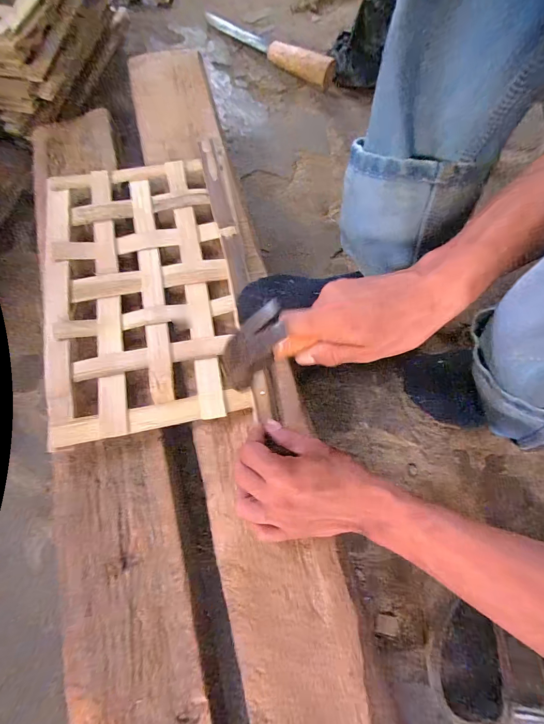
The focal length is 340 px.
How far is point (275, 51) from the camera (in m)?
0.609
